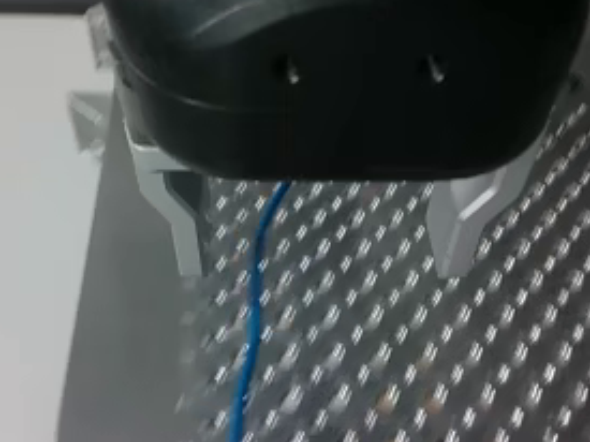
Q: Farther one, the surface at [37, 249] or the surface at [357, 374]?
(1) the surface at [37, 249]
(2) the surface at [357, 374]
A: 1
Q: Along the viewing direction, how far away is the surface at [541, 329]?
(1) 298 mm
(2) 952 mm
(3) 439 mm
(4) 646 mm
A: 1
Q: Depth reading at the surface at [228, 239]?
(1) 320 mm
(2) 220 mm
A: 1
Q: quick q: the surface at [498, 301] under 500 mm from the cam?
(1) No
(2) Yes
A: 2
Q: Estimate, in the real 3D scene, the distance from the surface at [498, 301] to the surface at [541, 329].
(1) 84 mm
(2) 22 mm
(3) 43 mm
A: 2
